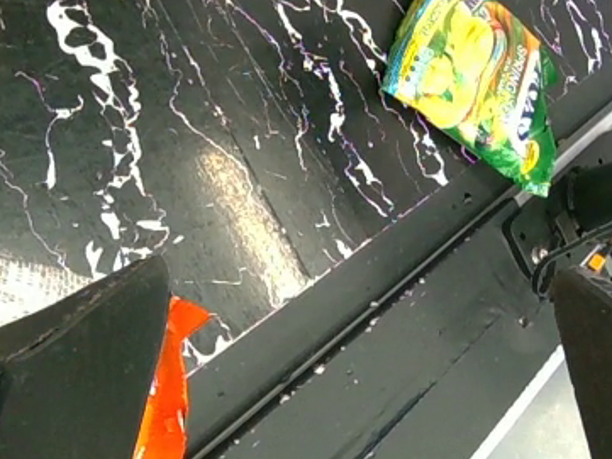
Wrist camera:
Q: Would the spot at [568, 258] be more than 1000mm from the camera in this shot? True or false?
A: False.
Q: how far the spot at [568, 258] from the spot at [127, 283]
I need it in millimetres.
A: 470mm.
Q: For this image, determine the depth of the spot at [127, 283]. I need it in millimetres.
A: 126mm.
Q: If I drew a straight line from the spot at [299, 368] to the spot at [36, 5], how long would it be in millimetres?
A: 241mm.
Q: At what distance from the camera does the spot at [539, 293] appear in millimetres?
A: 505mm.
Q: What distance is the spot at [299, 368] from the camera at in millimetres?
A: 394mm.
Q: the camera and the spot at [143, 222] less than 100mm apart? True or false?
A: False.
